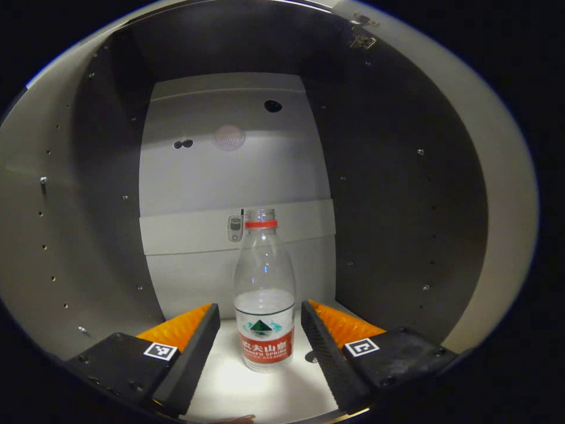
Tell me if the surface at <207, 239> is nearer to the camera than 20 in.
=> Yes
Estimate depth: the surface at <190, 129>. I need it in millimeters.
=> 295 mm
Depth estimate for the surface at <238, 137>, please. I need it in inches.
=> 12.5 in
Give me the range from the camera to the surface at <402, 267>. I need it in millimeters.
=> 189 mm
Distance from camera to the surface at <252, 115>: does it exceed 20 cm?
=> Yes
